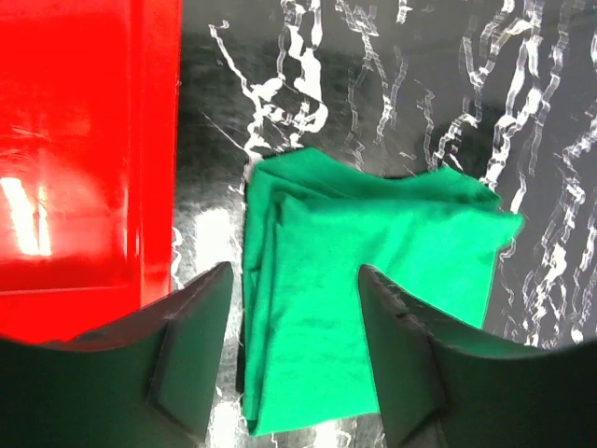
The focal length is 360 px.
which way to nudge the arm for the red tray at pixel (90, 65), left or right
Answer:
Left
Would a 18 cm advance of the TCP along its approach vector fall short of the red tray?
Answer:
No
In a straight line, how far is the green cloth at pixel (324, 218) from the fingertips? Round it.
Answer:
9 cm
